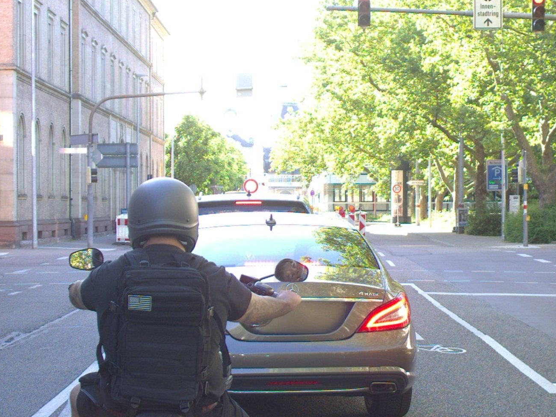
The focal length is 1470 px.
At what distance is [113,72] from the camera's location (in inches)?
2657

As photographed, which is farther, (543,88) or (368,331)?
(543,88)

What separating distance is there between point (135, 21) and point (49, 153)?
28.8 metres

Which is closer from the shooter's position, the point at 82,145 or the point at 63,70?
the point at 63,70

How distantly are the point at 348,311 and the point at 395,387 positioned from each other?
1.82 ft

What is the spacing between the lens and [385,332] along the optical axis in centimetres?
920

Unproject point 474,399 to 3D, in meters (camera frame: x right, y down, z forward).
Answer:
(1.54, 1.48, 11.42)

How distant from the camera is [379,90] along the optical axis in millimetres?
77449

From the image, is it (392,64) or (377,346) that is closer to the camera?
(377,346)

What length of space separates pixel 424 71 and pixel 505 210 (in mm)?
7908

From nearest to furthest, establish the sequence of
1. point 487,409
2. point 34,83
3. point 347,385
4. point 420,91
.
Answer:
point 347,385
point 487,409
point 34,83
point 420,91

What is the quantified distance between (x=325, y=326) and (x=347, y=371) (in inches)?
12.8

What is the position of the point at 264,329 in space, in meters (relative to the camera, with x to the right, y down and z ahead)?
(-0.05, 0.44, 5.33)

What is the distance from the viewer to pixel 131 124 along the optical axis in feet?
243

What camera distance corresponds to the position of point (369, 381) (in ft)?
30.0

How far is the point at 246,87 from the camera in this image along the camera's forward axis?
51870 mm

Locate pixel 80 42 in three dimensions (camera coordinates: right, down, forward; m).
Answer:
(-8.08, -6.73, 60.16)

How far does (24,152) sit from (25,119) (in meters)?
1.07

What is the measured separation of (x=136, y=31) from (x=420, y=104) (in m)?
15.6

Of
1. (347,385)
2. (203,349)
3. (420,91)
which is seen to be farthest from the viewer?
(420,91)

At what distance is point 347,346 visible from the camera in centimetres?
918

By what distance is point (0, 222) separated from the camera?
48.5m

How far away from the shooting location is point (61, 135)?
182ft
